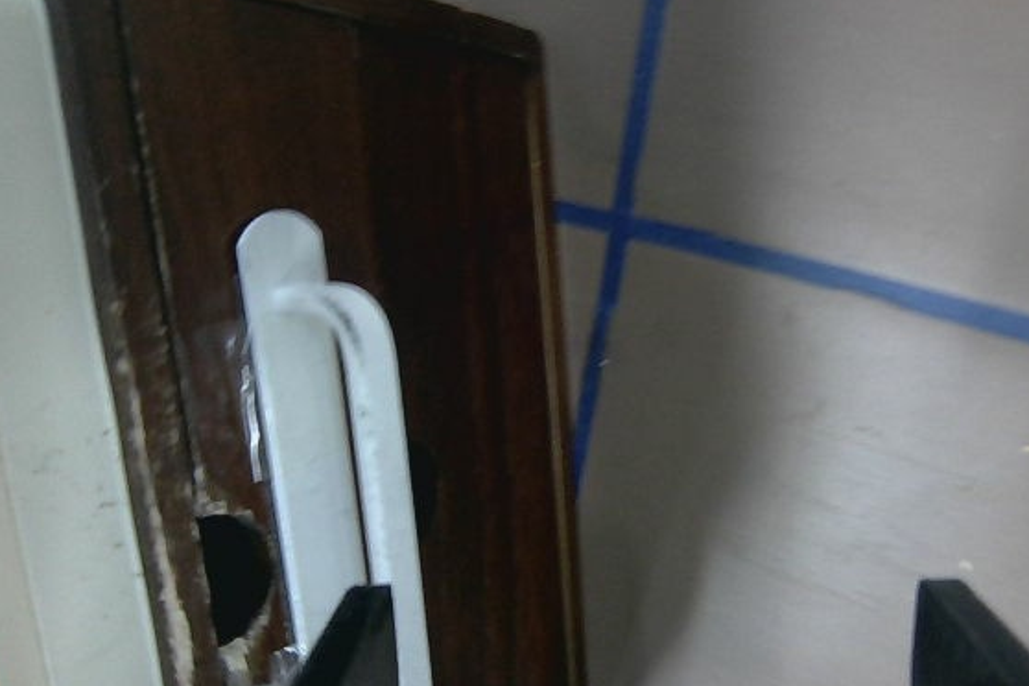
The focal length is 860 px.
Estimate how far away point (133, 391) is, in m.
0.213
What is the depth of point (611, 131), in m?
0.357
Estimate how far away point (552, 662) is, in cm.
39.6
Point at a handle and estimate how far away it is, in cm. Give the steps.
Position in the image: (307, 321)
Edges: (277, 517), (410, 497)
Apparent size = sqrt((410 - 277)^2 + (517 - 497)^2) = 134 px
True size ≈ 3.9 cm
Distance from the camera = focal length * true size / apparent size = 860 * 3.9 / 134 = 25.0 cm
